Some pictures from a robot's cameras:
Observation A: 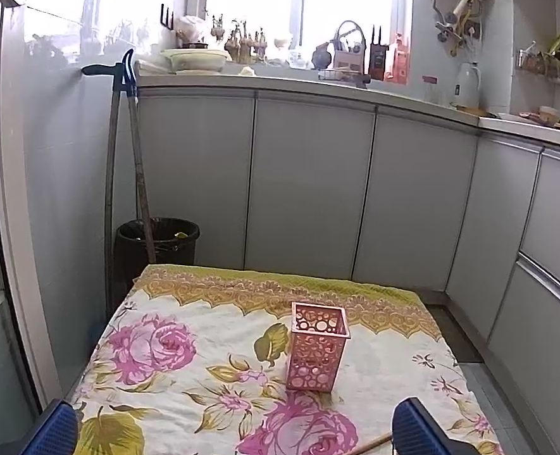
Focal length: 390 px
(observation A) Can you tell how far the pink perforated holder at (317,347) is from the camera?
49.3 centimeters
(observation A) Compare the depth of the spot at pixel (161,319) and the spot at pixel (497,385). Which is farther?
the spot at pixel (497,385)
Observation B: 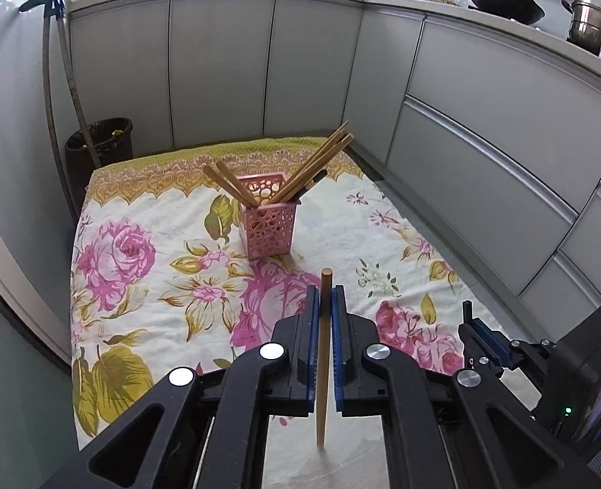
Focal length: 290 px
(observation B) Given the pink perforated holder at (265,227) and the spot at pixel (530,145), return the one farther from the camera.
the spot at pixel (530,145)
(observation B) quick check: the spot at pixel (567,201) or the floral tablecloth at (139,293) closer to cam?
the floral tablecloth at (139,293)
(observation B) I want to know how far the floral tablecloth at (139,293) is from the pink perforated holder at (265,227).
20.5 centimeters
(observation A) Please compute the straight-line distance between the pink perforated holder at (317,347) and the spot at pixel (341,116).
95.4 centimeters
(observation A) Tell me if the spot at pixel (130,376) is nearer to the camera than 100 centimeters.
yes
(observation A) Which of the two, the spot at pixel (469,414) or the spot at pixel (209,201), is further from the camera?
the spot at pixel (209,201)
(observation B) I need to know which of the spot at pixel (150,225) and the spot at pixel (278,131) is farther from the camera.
the spot at pixel (278,131)
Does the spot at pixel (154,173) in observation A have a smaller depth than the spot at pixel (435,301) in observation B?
no
